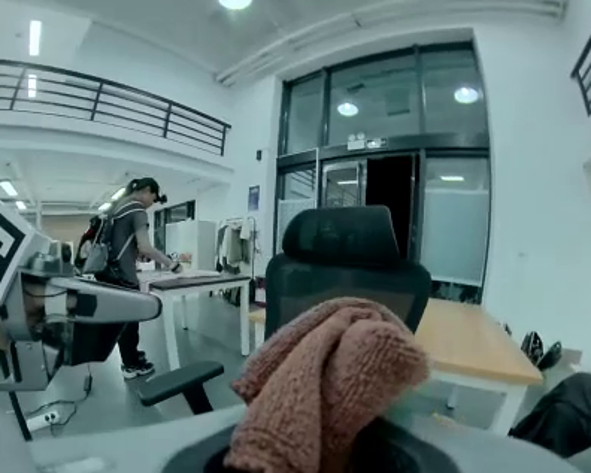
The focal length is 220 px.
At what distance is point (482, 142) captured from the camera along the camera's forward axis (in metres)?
2.382

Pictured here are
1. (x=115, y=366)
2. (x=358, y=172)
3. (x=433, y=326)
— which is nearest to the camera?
(x=433, y=326)

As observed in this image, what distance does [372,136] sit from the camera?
3387 millimetres

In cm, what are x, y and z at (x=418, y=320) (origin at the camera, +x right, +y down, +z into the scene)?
(30.5, 19.8, 48.3)

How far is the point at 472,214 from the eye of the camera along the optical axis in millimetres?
2456

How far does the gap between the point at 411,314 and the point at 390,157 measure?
3176 millimetres

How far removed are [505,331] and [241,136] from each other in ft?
16.302

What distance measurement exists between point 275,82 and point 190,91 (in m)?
1.603

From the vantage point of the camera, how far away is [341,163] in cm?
359.0

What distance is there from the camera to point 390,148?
3088 millimetres

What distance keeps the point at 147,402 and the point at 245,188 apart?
4.200 meters

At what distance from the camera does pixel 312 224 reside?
0.677 meters

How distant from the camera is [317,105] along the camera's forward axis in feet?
13.270

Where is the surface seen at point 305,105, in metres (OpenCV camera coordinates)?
(0.146, -2.517, 4.214)

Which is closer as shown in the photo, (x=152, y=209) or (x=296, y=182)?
(x=296, y=182)

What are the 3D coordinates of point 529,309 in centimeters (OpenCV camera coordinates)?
(260.1, 66.8, 168.1)

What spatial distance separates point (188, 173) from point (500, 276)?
4.964 m

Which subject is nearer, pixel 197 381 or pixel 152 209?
pixel 197 381

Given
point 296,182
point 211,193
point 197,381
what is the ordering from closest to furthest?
point 197,381
point 296,182
point 211,193

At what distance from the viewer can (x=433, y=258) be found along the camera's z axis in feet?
8.766

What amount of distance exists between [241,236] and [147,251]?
99.27 inches

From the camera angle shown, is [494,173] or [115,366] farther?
[494,173]

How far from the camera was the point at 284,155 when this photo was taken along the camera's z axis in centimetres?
420.1
